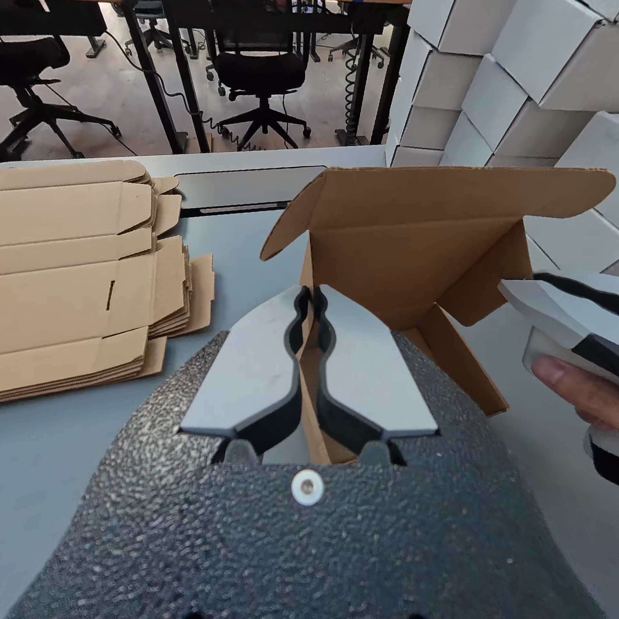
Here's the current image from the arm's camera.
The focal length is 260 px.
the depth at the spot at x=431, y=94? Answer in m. Its depth is about 0.340 m.
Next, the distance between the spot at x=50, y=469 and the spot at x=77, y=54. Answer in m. Roughly 4.425 m.
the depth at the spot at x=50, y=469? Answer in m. The depth is 0.193 m.
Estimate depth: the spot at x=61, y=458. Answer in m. Depth: 0.197 m.
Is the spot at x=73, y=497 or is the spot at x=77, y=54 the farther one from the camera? That would be the spot at x=77, y=54.
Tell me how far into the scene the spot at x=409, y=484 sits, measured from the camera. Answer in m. I'd estimate 0.049 m.
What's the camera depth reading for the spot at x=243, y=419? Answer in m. That's 0.065 m.
